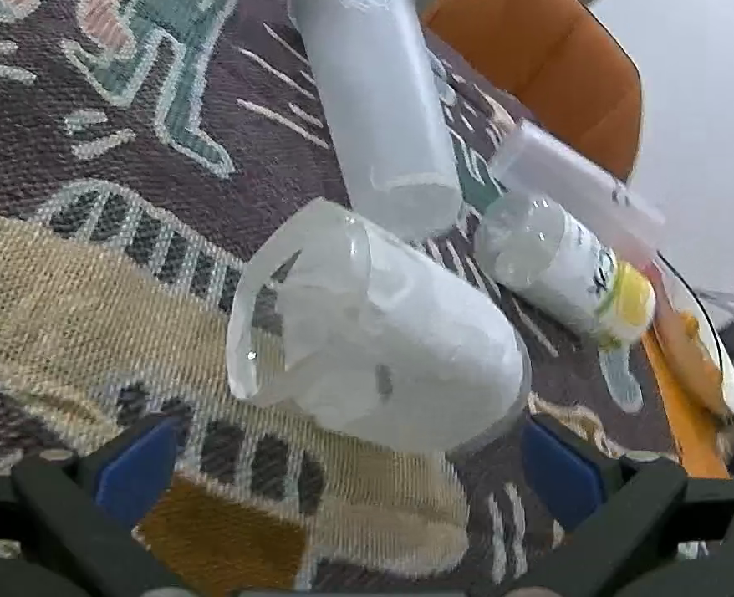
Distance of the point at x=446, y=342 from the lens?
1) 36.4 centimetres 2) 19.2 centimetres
2
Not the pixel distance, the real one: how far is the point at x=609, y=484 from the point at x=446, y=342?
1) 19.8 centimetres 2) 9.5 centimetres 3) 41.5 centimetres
2
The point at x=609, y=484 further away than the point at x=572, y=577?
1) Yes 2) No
1
